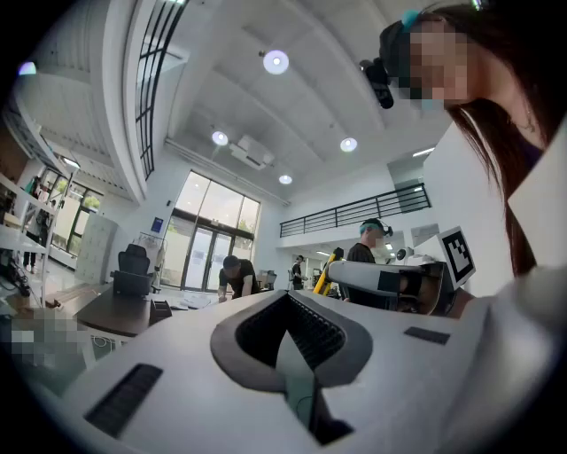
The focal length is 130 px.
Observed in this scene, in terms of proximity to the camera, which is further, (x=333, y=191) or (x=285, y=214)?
(x=285, y=214)

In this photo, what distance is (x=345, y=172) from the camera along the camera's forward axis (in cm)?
493.7

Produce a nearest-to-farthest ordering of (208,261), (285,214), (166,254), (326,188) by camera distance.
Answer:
(166,254)
(208,261)
(326,188)
(285,214)

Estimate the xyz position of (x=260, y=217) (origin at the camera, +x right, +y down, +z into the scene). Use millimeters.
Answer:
(-1147, -336, 6065)

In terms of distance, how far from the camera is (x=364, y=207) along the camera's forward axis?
13.261 ft

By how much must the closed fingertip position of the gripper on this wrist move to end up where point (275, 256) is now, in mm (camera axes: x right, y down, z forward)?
(-431, 1448, 6073)

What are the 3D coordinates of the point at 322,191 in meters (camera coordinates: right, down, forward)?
(1.622, -1.412, 5.495)

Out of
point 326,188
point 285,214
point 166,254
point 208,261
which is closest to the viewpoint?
point 166,254

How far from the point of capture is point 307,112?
11.696ft

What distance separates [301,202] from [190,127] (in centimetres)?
567.5

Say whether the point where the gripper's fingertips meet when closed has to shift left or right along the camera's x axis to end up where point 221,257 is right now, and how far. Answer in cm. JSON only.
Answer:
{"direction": "left", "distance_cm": 239.1}

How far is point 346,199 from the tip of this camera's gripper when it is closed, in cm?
508.1

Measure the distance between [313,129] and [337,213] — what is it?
3.20 m

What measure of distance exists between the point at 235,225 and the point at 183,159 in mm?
3308

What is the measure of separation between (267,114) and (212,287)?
630.3 cm

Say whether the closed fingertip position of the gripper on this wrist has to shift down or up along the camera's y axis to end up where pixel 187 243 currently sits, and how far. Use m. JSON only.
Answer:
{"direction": "down", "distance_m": 0.577}

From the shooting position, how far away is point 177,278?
3477 millimetres

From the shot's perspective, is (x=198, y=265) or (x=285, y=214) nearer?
(x=198, y=265)

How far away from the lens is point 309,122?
12.835 feet

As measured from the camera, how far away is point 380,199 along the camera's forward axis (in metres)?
3.70

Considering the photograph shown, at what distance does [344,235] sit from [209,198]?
516.6 centimetres

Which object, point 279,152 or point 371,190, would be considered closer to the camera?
point 371,190

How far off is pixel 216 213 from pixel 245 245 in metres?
1.78

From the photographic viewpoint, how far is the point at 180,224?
151.87 inches

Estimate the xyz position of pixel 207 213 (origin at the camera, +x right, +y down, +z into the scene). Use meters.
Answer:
(-2.913, -0.442, 4.622)

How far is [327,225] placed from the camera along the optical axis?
4873mm

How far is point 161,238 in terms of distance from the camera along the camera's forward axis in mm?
3132
